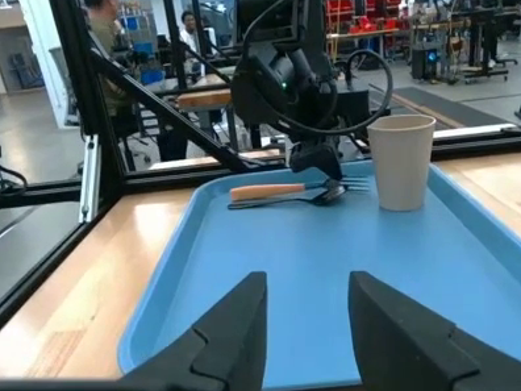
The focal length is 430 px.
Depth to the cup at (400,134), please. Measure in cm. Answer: 47.7
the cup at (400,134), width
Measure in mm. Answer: 63
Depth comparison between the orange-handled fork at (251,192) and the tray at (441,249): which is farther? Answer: orange-handled fork
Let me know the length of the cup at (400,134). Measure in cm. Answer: 11.5
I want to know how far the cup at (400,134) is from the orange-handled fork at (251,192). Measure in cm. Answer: 22.4
